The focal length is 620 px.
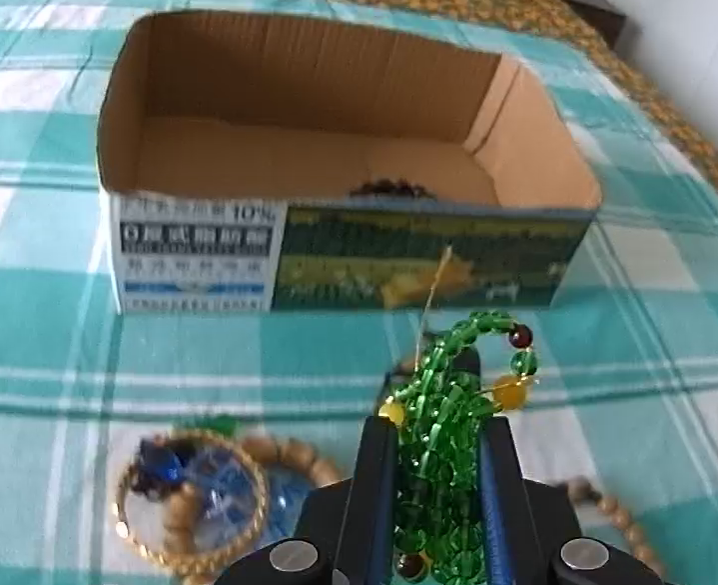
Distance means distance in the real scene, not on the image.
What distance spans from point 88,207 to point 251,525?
9.55 inches

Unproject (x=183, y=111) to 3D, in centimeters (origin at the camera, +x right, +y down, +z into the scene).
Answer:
(-13.7, -13.7, 44.8)

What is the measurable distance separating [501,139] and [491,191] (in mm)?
44

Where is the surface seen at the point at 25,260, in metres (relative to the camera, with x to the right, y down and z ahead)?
(-0.200, -0.018, 0.330)

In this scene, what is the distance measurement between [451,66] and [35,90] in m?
0.352

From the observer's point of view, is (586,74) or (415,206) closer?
(415,206)

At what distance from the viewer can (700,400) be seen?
1.197 ft

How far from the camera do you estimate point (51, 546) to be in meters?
0.225

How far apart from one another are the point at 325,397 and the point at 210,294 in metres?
0.082

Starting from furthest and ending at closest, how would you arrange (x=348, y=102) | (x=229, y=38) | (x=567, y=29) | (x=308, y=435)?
(x=567, y=29)
(x=348, y=102)
(x=229, y=38)
(x=308, y=435)

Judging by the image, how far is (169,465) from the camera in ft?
0.812

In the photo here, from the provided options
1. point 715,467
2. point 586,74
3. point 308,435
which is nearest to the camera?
point 308,435

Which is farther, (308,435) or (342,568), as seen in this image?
(308,435)

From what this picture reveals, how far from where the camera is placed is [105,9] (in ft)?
1.958

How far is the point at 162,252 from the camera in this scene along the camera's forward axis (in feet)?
0.977

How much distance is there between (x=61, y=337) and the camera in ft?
0.988

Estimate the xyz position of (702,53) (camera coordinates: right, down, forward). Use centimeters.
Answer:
(141.9, -100.9, 215.9)

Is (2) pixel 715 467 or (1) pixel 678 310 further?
(1) pixel 678 310

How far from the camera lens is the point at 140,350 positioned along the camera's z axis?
1.013ft

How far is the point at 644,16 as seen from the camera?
2.483 metres

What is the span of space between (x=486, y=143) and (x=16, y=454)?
41.3 centimetres

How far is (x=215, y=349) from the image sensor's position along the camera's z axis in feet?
1.050

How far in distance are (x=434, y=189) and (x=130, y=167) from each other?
0.730 feet
